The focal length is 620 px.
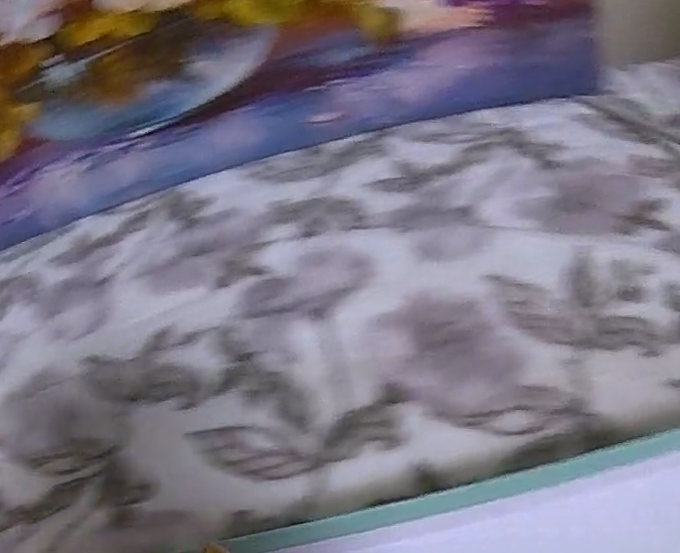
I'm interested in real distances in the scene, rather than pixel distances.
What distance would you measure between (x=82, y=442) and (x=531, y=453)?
214 mm

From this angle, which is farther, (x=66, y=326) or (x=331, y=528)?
(x=66, y=326)

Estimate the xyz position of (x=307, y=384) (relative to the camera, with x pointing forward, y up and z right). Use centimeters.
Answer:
(27.7, -4.9, -1.5)

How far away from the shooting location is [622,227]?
29.9cm

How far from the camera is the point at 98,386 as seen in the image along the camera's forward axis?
0.300m

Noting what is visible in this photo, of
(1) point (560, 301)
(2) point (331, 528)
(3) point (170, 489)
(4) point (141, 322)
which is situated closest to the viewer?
(2) point (331, 528)

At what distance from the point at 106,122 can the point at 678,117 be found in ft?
1.191

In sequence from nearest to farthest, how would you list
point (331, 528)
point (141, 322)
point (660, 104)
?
1. point (331, 528)
2. point (141, 322)
3. point (660, 104)

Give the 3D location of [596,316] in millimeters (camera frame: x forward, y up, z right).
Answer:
(269, -13, 118)

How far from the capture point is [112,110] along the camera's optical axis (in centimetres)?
36.6

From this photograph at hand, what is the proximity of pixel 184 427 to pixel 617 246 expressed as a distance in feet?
0.757

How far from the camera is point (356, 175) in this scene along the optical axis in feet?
1.200

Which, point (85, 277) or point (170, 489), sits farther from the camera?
point (85, 277)

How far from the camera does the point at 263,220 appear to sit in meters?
0.358

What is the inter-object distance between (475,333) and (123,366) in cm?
17.6

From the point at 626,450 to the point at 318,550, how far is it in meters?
0.120

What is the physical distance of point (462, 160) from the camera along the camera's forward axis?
1.167ft

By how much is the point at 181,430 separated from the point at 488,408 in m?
0.140

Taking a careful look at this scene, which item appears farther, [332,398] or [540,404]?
[332,398]

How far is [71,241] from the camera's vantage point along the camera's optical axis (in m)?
0.396

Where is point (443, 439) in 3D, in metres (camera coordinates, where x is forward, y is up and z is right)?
(0.245, -0.065, 0.043)

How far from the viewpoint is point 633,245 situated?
0.950 ft

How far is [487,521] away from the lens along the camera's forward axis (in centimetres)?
21.5
